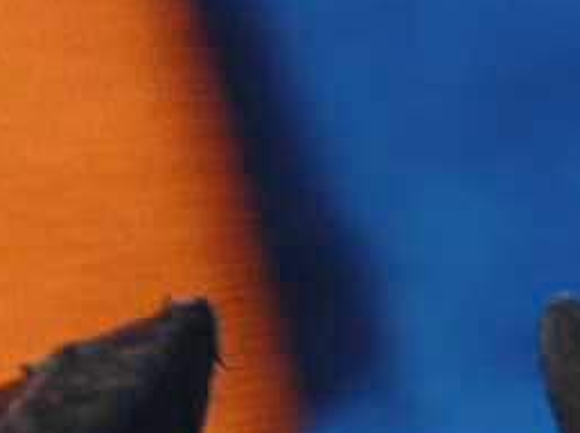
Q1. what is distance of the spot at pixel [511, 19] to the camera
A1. 21.6 centimeters

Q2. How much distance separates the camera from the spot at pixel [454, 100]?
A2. 21.6 centimeters

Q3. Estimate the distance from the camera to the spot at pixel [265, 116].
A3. 21.8 centimeters

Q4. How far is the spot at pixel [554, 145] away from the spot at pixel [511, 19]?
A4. 2.0 centimeters

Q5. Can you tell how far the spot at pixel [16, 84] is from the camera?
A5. 21.8 centimeters

